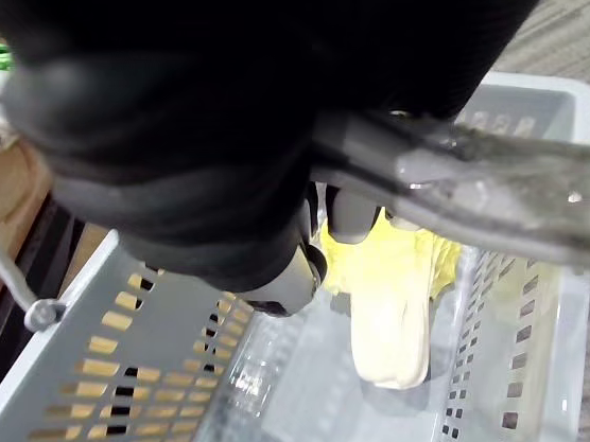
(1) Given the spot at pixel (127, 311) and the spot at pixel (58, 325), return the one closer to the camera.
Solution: The spot at pixel (58, 325), I think.
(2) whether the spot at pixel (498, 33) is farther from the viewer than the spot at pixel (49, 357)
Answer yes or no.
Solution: no
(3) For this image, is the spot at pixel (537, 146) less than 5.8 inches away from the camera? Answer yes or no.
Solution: yes
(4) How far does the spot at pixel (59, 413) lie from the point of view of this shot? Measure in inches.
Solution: The camera is 8.0 inches from the spot at pixel (59, 413).
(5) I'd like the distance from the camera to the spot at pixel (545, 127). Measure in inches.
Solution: Maybe 8.4 inches.
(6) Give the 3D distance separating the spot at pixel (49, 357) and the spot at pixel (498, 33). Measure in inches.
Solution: About 10.4 inches.
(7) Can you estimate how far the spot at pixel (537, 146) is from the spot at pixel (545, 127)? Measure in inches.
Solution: I get 7.9 inches.
